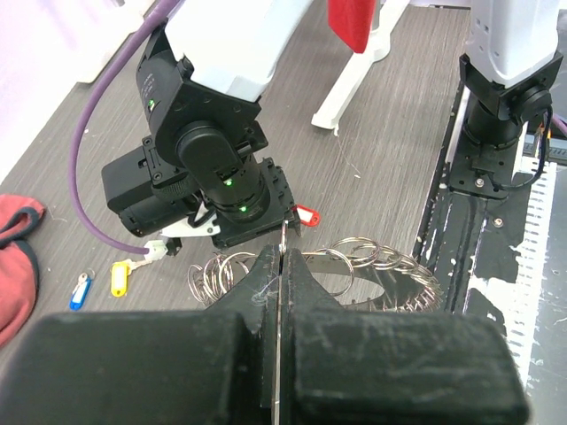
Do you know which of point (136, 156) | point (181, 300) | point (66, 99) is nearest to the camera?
point (136, 156)

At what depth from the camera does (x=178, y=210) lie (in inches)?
11.41

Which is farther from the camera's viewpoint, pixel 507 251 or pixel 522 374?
pixel 507 251

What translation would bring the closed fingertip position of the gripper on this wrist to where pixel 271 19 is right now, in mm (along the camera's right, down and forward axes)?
(-4, -122, 36)

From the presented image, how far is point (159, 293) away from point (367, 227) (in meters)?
0.292

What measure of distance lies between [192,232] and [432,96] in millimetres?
399

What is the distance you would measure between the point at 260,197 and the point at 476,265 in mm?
266

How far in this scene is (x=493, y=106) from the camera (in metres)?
0.365

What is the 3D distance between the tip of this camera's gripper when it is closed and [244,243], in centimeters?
32.3

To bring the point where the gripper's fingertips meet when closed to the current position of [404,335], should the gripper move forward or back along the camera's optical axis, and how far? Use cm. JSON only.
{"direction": "back", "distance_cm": 11.6}

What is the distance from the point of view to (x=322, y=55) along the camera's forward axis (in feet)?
1.938

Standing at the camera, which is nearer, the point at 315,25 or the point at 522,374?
the point at 522,374

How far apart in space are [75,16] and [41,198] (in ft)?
1.254

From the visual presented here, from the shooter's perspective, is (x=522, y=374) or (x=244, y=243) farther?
(x=244, y=243)

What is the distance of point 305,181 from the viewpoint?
0.495m

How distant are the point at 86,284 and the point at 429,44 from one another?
0.641 meters

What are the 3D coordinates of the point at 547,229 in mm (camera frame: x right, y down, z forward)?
(308, 18, 401)

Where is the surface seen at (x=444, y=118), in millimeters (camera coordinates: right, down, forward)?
(229, -137, 492)

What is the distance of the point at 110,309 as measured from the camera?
474 millimetres

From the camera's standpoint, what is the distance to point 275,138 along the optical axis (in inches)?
21.15

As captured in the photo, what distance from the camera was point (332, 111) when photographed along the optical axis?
510 mm

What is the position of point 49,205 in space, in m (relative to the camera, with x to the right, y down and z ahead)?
(-0.393, -0.014, 0.575)

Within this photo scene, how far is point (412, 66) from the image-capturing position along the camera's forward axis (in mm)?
542

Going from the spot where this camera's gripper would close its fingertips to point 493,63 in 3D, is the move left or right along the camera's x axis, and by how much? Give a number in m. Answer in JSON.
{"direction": "right", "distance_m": 0.200}

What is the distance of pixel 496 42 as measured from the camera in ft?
0.985

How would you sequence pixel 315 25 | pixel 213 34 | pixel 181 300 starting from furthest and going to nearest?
pixel 315 25
pixel 181 300
pixel 213 34

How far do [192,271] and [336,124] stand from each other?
29.8 centimetres
